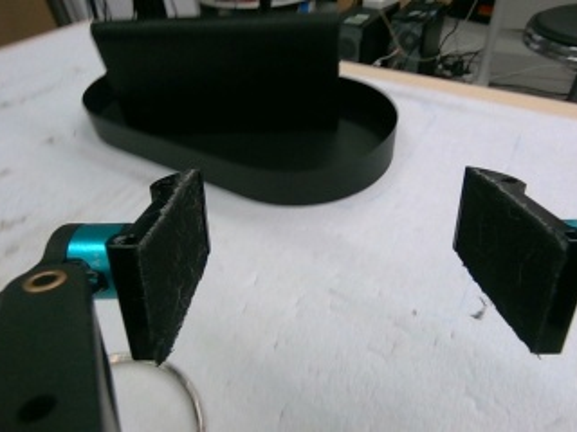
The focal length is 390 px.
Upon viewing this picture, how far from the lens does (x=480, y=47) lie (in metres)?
1.999

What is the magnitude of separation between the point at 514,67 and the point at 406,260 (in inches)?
81.63

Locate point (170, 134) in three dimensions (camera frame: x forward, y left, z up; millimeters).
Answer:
(353, 105, 73)

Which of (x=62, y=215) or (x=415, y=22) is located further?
(x=415, y=22)

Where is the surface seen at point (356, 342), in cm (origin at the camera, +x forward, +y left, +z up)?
(19.1, -3.3, -6.2)

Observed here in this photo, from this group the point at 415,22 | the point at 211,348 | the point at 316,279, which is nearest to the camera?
the point at 211,348

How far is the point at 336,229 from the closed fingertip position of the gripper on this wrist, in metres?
0.139

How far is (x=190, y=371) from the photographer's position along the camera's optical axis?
0.612ft

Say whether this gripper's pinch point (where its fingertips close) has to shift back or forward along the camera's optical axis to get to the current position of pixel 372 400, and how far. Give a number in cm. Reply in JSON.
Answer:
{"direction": "forward", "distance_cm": 5.8}

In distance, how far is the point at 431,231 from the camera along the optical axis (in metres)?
0.243

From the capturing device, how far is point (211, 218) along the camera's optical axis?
0.873ft

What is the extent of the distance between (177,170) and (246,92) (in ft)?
0.275

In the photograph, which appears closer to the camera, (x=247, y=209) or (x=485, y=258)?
(x=485, y=258)

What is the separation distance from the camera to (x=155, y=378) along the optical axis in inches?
7.31

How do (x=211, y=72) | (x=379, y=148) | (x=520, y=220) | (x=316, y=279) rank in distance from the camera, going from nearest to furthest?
1. (x=520, y=220)
2. (x=316, y=279)
3. (x=379, y=148)
4. (x=211, y=72)

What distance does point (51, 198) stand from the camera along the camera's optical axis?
11.68 inches

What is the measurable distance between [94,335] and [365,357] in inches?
5.90

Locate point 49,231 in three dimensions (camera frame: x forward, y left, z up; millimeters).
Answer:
(269, 162, -10)

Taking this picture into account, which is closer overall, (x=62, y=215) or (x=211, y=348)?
(x=211, y=348)

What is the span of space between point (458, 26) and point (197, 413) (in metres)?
2.606

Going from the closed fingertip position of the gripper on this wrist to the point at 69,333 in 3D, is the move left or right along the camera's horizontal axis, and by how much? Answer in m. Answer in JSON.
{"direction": "left", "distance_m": 0.046}

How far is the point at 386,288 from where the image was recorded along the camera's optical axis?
213 millimetres

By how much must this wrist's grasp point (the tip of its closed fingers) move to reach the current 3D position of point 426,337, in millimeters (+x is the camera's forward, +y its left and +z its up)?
(78, -55, -51)

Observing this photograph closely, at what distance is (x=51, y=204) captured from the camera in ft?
0.957

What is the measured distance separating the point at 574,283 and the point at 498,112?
1.055 ft

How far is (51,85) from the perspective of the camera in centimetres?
46.3

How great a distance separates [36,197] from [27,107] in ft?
0.595
